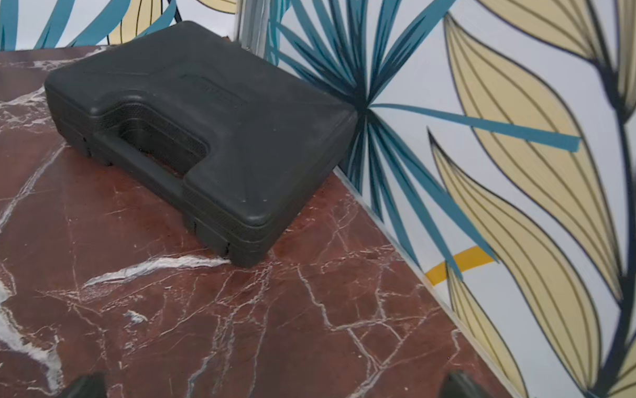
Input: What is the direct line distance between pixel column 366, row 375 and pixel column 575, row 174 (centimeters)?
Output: 18.9 cm.
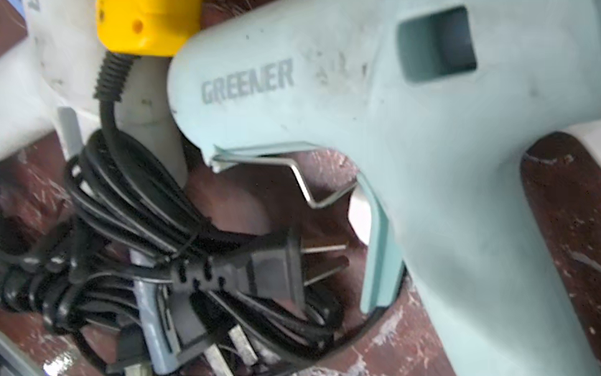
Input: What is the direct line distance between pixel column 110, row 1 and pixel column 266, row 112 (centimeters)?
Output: 7.5 cm.
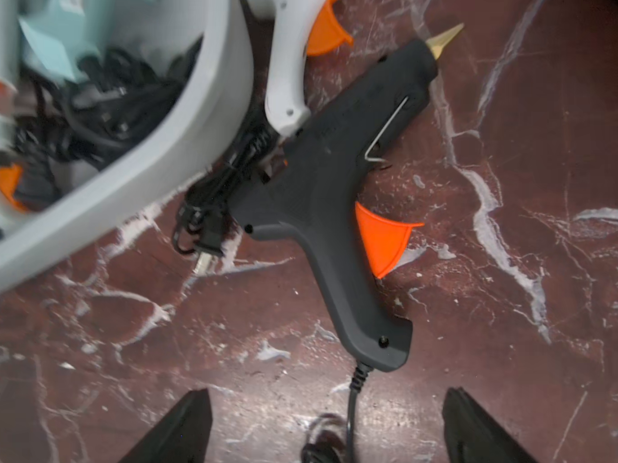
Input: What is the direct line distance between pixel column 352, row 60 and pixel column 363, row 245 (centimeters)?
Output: 11.9 cm.
